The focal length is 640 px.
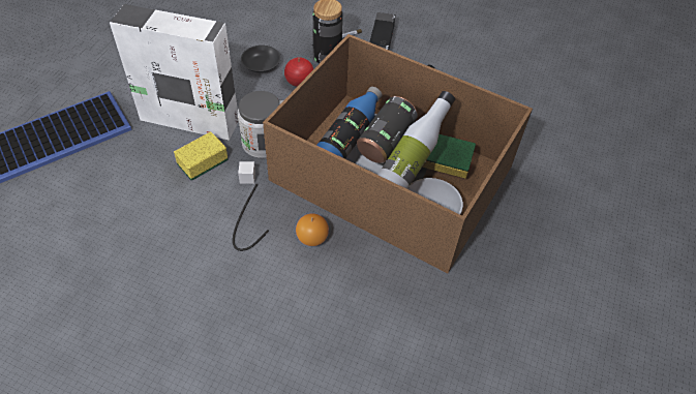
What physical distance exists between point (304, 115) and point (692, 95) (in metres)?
0.891

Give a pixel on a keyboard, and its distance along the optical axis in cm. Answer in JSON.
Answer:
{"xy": [14, 152], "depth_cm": 128.9}

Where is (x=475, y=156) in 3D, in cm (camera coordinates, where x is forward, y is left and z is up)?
(134.3, -26.4, 8.4)

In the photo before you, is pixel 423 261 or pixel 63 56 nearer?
pixel 423 261

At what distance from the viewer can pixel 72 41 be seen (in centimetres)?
152.9

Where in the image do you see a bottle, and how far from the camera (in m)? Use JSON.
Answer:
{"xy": [351, 124], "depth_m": 1.194}

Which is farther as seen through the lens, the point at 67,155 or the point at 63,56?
the point at 63,56

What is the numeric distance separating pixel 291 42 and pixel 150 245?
2.090ft

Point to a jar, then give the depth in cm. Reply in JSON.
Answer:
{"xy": [253, 119], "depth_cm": 123.3}

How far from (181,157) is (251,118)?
167 mm

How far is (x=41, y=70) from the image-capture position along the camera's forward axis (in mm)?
1463

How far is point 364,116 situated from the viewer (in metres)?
1.210

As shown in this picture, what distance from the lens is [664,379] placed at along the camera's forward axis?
1.071m

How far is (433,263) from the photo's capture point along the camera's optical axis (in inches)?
46.23

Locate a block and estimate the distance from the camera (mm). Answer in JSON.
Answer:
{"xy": [246, 173], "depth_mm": 1257}

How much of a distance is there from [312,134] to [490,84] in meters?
0.439

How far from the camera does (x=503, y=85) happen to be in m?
1.481

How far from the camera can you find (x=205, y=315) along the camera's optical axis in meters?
1.105

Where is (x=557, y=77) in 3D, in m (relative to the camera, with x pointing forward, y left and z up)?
(1.503, -0.488, 0.280)

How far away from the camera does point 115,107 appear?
138.1 centimetres

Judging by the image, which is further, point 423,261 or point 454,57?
point 454,57
